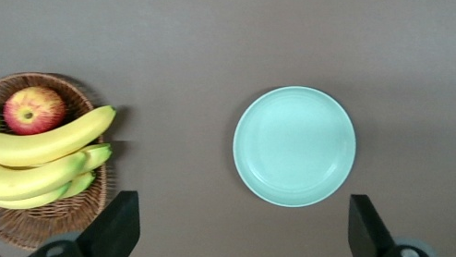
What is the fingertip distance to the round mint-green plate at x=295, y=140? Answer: 0.439 metres away.
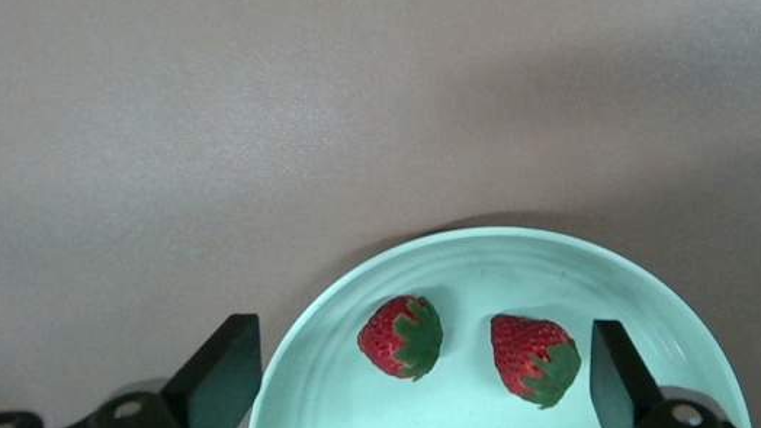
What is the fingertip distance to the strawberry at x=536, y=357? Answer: 0.065 metres away.
